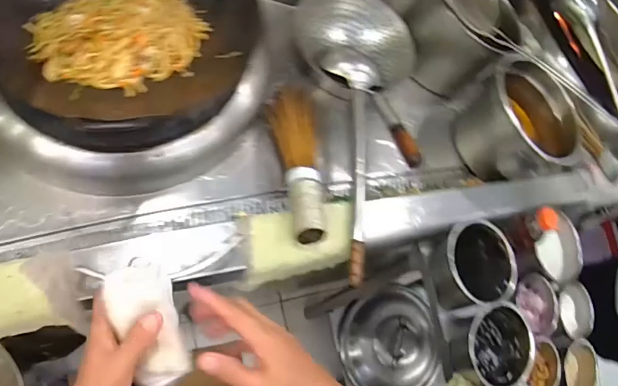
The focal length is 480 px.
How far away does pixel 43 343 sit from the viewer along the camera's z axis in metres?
0.852

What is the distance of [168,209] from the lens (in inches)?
31.53

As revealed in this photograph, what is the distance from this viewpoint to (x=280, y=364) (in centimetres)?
39.1

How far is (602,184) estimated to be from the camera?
111.6 centimetres

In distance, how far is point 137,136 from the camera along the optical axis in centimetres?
67.9

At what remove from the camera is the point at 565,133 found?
95.0cm

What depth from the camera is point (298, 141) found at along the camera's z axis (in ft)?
2.750

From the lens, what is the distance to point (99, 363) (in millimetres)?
360

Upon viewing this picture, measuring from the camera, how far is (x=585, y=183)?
1103 mm

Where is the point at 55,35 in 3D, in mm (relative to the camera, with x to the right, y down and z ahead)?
(-388, -275, 676)
